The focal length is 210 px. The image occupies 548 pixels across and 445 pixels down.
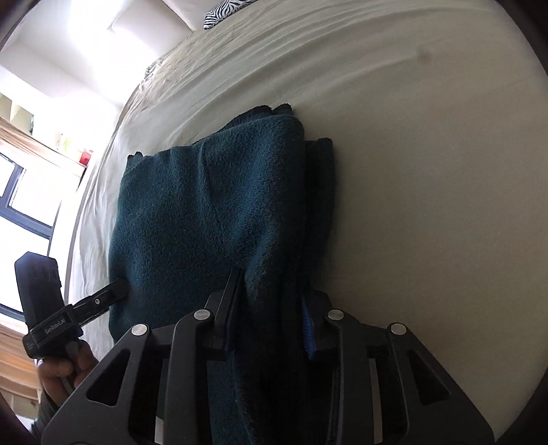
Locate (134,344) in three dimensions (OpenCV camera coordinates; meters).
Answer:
(-0.052, 0.047, 0.059)

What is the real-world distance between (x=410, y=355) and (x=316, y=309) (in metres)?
0.047

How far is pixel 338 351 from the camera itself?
0.063m

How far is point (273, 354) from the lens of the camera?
0.292 feet

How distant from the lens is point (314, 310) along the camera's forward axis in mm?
85

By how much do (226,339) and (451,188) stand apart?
14.2 cm

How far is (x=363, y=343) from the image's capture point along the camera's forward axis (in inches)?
2.50

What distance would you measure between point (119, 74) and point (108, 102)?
354 mm

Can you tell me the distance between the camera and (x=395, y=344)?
61 millimetres

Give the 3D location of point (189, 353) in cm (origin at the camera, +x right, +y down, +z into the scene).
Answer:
(-2.8, 4.5, 5.9)

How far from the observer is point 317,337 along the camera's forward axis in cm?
7.1

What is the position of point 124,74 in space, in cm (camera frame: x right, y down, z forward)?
(-135.3, -136.9, 126.7)

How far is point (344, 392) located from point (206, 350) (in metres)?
0.052

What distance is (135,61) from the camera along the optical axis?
1.175 meters

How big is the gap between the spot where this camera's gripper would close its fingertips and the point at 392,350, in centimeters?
8.4

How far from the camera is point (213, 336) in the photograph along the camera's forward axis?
0.073 metres

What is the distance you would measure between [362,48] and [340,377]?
257mm

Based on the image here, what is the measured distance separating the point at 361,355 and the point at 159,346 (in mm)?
75

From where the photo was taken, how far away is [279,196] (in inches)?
4.76
